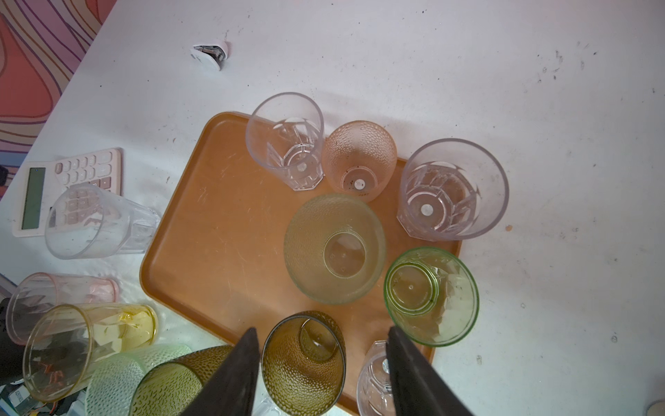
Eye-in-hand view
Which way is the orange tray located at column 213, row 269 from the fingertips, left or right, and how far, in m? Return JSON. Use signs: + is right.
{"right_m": -0.138}
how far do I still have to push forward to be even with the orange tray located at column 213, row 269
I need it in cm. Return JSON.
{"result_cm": 18.5}
